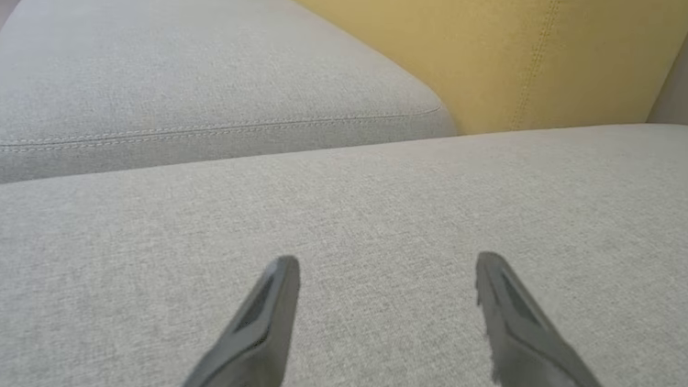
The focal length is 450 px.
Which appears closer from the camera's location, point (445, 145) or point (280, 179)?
point (280, 179)

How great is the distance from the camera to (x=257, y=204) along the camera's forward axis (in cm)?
26.2

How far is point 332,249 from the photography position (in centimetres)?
22.2

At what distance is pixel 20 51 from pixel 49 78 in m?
0.125

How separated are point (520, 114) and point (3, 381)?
57.9 centimetres

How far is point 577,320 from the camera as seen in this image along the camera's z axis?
186 mm

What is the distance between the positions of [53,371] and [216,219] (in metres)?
0.105

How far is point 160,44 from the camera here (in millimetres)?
572

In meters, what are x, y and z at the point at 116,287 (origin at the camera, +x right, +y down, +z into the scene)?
(-0.095, 0.040, 0.193)

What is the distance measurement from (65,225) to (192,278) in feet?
0.280

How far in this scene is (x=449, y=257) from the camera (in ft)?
0.722

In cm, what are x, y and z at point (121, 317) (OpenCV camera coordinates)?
(-8.6, 4.9, 17.7)

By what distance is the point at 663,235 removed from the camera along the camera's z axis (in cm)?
25.3

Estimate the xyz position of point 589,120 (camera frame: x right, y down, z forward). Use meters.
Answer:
(0.343, -0.103, 0.605)

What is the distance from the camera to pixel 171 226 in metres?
0.236

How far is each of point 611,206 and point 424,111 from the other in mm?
326

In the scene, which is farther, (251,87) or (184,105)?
(251,87)

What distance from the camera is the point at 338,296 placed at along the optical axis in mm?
192

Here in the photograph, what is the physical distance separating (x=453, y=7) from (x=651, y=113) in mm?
371

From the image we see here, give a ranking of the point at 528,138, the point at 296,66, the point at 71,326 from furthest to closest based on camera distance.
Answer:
1. the point at 296,66
2. the point at 528,138
3. the point at 71,326

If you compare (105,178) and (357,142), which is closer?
(105,178)

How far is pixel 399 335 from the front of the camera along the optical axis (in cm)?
17.5

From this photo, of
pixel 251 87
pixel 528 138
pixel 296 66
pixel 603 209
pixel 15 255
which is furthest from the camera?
pixel 296 66
